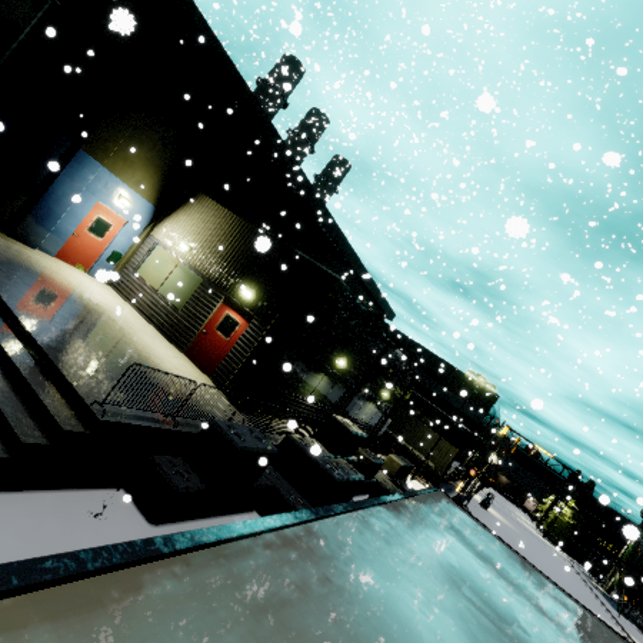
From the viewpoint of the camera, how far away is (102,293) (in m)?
15.6

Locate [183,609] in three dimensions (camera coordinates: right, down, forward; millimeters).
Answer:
(-332, 689, 1117)

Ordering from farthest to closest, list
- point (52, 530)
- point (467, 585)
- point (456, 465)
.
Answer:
point (456, 465), point (52, 530), point (467, 585)

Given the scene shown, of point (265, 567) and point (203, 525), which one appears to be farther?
point (203, 525)

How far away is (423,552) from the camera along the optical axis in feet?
10.2

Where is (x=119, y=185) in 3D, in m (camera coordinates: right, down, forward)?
(-7.16, -4.84, 15.84)

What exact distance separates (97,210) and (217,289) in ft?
16.9

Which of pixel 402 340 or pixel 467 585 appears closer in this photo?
pixel 467 585

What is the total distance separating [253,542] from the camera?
165 centimetres

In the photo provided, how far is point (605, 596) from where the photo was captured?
61.1 metres

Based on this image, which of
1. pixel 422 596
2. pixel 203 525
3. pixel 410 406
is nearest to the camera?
pixel 422 596

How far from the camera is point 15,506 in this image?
6.54 metres

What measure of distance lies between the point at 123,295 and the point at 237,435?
992 cm

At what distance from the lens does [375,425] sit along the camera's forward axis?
27826 millimetres

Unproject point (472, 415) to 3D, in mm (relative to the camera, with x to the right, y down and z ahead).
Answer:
(15300, 9447, 47327)

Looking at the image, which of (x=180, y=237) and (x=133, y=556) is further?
(x=180, y=237)

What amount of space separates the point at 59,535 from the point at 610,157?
26.4ft

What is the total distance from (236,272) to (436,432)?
37.9m

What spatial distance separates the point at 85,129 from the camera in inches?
556

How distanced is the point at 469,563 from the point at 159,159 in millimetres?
16589

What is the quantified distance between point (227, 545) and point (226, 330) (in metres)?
14.0

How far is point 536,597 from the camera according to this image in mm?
4371

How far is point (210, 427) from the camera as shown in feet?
31.7
